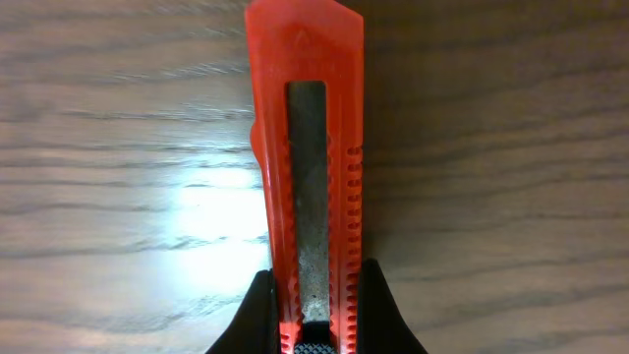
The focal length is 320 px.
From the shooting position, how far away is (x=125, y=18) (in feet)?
0.252

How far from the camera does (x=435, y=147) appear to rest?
8.5 cm

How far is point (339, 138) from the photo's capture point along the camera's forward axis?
0.229 feet

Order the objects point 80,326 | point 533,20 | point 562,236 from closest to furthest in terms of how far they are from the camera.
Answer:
point 533,20 → point 562,236 → point 80,326

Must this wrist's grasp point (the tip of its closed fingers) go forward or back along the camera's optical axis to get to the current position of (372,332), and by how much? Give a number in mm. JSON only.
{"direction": "back", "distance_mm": 34}

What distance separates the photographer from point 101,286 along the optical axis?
11.5 cm

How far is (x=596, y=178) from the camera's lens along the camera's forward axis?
0.281ft

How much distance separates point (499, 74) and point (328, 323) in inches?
2.72

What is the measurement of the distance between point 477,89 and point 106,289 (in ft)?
0.448

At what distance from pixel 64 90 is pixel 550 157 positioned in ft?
0.432

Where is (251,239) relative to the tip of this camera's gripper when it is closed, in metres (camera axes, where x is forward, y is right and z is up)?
(0.007, -0.019, 0.015)

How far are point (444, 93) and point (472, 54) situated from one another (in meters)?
0.010

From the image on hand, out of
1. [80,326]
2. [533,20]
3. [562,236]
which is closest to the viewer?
[533,20]

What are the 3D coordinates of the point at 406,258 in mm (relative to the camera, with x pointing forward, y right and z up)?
(100, 30, -26)

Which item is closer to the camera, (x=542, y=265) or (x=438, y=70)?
(x=438, y=70)

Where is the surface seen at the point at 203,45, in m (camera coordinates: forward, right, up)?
(0.078, -0.027, 0.032)

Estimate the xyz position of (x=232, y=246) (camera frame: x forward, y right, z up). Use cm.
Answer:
(10.3, -2.6, -2.3)

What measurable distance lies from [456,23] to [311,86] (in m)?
0.037

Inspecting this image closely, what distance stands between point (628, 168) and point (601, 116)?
0.059ft

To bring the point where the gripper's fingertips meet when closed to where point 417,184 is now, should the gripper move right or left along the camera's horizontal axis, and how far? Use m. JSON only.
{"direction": "right", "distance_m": 0.030}

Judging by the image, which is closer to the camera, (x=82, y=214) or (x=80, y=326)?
(x=82, y=214)

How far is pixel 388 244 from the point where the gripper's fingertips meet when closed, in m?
0.028

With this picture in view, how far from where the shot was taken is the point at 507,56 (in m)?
0.074

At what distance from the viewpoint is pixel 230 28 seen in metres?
0.076

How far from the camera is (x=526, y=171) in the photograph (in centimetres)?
8.6

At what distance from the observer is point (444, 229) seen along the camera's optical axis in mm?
95
